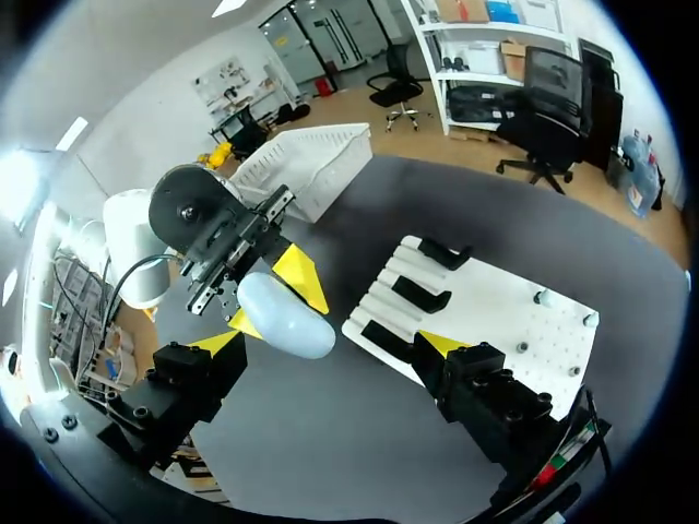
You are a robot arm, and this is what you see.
Q1. Report the depth value at pixel (309, 72).
Options: 344.3 cm | 212.8 cm
A1. 344.3 cm

Q2. Give the depth of the black stands near (422, 293) relative to the camera.
Options: 42.4 cm | 23.6 cm | 76.0 cm | 13.2 cm
A2. 23.6 cm

Q3. depth of the case near (285, 317)
Options: 5.2 cm | 11.0 cm | 7.5 cm | 16.1 cm
A3. 11.0 cm

Q4. From the camera's viewpoint, is the board near (513, 317) closer in than pixel (216, 306)?
Options: Yes | No
A4. Yes

Q5. When you look at this photo, can you tell me which of the two, pixel (220, 112) or pixel (401, 350), is positioned farther away from the camera that took it?
Options: pixel (220, 112) | pixel (401, 350)
A5. pixel (220, 112)

